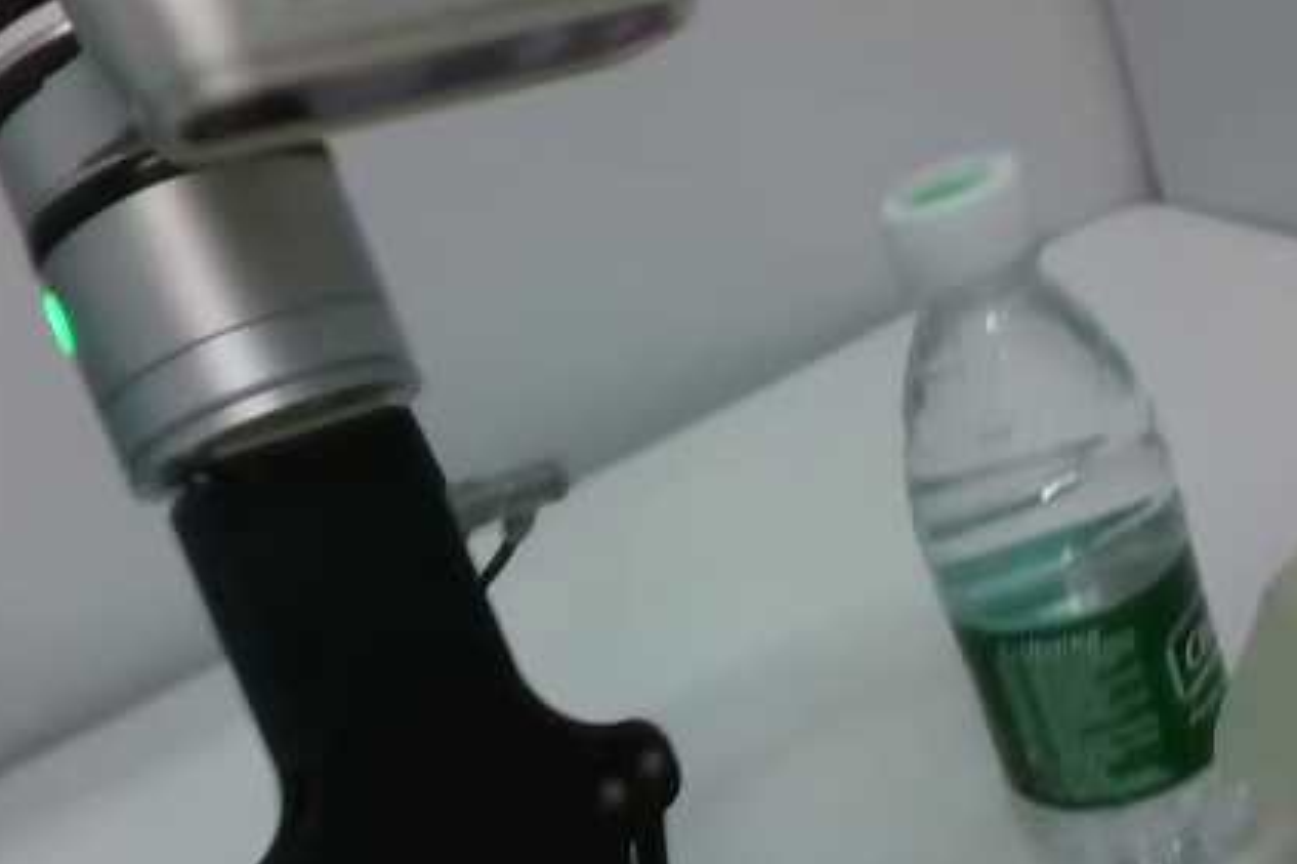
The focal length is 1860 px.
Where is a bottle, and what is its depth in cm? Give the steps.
Pixel: (1037, 462)
Endpoints: (926, 556), (1179, 489)
Apparent span = √((1179 - 926)² + (556 - 489)²) = 262 px
True span ≈ 5.8 cm
Distance from the camera = focal length × true span / apparent span = 1860 × 5.8 / 262 = 41.2 cm
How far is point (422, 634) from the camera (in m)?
0.312
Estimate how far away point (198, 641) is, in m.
0.842
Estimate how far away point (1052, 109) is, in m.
0.837
